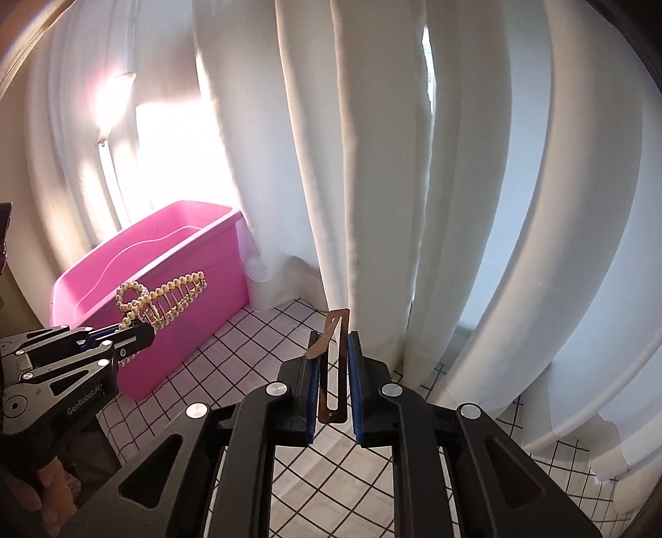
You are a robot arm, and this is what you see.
Depth-wise, which is further back, the spot at <158, 409> or the spot at <351, 345>?
A. the spot at <158, 409>
B. the spot at <351, 345>
A.
How far back from the lens is the spot at <419, 266>?
A. 40.4 cm
B. 72.1 cm
C. 22.6 cm
C.
Let me know whether the spot at <300, 329> is farther from the camera than 100 cm.
A. No
B. Yes
A.
Looking at this photo, what's the depth of the spot at <229, 84>?
A. 23.3 cm
B. 11.5 cm
A.
i need the depth for the spot at <420, 280>
A. 37.5 cm
B. 24.0 cm
B.
So how far away from us is the spot at <416, 271> in this picture?
A. 22.8 cm
B. 85.1 cm
C. 44.1 cm
D. 164.6 cm
A.
Please determine how far apart the spot at <158, 409> and the spot at <351, 345> are.
A. 36.6 cm
B. 59.7 cm
C. 22.5 cm
A.
